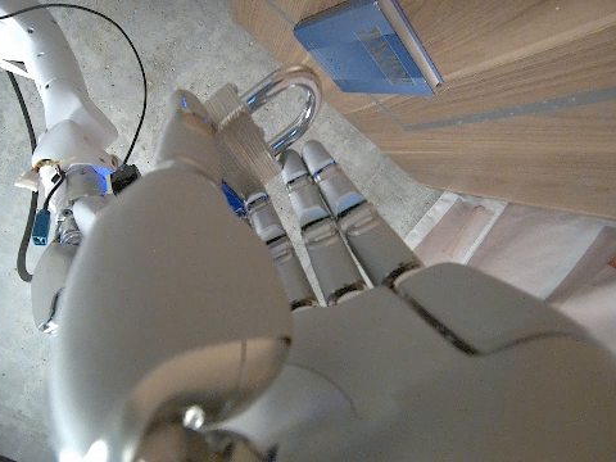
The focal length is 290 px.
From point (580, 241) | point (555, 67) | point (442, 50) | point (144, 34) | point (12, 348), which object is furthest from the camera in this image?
point (12, 348)

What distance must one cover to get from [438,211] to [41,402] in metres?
1.436

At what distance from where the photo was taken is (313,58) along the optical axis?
0.665 meters

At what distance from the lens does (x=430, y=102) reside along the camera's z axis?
0.547 meters

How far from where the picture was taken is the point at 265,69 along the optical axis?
31.59 inches

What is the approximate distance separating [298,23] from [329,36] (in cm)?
9.7

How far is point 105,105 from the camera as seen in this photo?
71.9 cm

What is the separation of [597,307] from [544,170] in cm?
20.3

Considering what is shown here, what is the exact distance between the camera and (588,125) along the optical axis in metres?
0.397

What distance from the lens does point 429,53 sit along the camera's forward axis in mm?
442

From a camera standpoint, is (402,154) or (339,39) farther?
(402,154)

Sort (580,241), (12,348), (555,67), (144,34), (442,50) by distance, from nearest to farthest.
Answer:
(555,67) → (442,50) → (580,241) → (144,34) → (12,348)

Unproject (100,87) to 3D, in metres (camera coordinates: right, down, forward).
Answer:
(-0.568, -0.361, 0.708)

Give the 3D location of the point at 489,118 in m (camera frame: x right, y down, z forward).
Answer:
(0.269, -0.156, 0.490)

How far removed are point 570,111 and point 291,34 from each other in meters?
0.489

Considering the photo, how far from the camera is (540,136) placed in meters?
0.462

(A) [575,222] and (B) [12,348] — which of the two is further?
(B) [12,348]

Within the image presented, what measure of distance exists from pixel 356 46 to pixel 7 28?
522 millimetres

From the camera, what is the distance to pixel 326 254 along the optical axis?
0.114m

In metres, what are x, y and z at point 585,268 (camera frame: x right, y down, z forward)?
(0.441, 0.058, 0.544)

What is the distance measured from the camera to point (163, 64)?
2.413 ft

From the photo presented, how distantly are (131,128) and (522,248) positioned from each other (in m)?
0.975

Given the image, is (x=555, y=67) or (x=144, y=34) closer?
(x=555, y=67)
